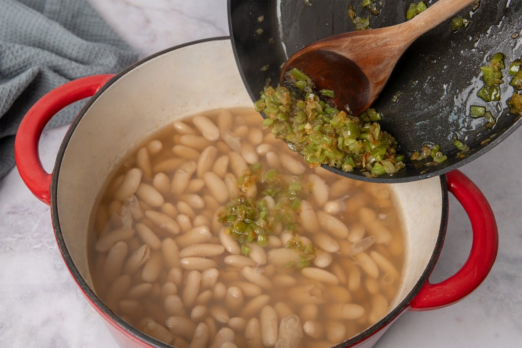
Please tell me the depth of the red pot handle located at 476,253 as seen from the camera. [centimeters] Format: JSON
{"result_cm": 42.7}
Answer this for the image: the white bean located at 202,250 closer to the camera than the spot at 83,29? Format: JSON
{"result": true}
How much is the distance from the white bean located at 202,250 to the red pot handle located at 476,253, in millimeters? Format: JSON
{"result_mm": 165}
